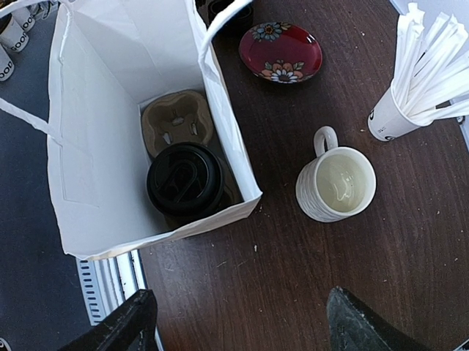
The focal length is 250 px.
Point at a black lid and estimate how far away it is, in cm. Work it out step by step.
Location: (185, 179)
Opposite edges: (149, 173), (223, 187)
Span in the image = sqrt((223 - 149)**2 + (187 - 173)**2) = 75 px
True span ~ 8.4 cm
Distance from the camera = focal length * true span / span in the image = 250 * 8.4 / 75 = 28.0 cm
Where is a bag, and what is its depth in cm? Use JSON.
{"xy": [122, 54], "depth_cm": 25.0}
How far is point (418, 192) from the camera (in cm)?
37.5
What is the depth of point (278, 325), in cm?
33.4
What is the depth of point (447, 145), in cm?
39.4
